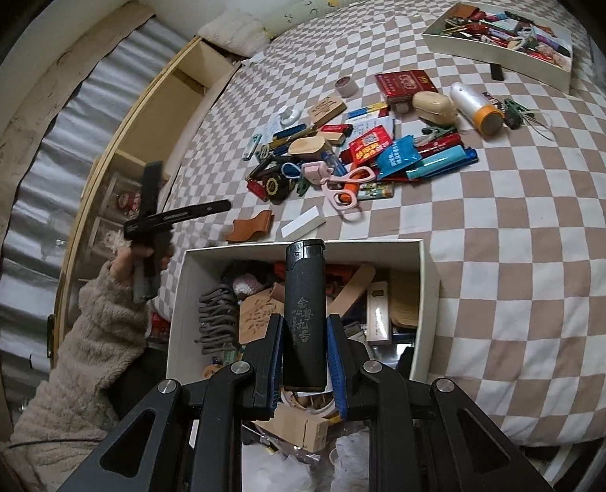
Query: Next, the distance between the spot at pixel <349, 214> and the spot at pixel <268, 444>. Measure in inches. A rough figure will do. Digits only.
Result: 13
Query: Check whether the distance from the camera to the spot at pixel <359, 414> is below 6 in. Return a boolean.
Result: true
Query: Looking at this photo, is the spot at pixel <141, 190> farther from the camera than the spot at pixel <253, 60>? Return a boolean.
Result: false
Query: How far does the camera sit from the spot at pixel <268, 444> (inches)? A rough figure will do. Digits only.
Result: 9
Query: Kindly provide the distance between the spot at pixel <319, 173> and the spot at pixel <141, 190>. Measure in inches. A rough figure will do. Digits only.
Result: 10
Query: Estimate depth: the spot at pixel <273, 183>. Measure in inches. A rough figure will do. Digits only.
Result: 16
Query: Camera-to-spot at pixel <319, 173> range (inches)? A rough figure will do. Digits only.
Result: 13
Query: What is the depth value of the spot at pixel <349, 214> (inches)? A rough figure will do. Digits only.
Result: 13
